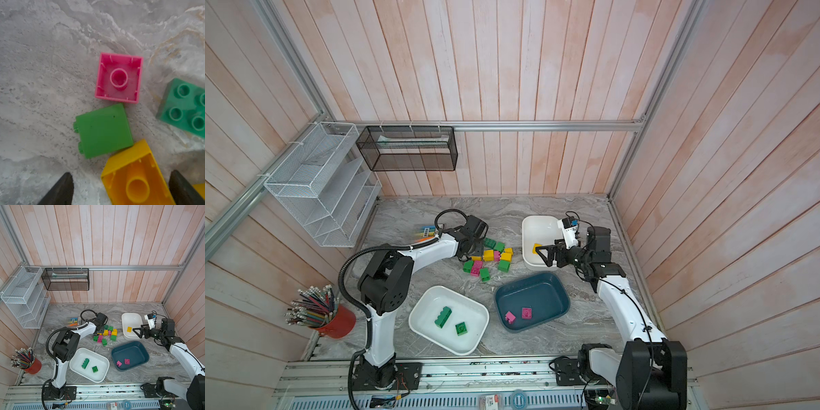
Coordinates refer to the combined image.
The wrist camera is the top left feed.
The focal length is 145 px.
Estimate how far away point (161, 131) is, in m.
0.122
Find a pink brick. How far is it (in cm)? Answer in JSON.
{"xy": [119, 78], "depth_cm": 11.2}
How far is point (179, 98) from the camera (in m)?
0.104
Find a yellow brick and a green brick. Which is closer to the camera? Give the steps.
Yellow brick: at (137, 187), depth ≈ 8.3 cm
Green brick: at (104, 130), depth ≈ 11.0 cm
Depths: 8.3 < 11.0
Closer to the camera: yellow brick
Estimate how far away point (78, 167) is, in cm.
12.5
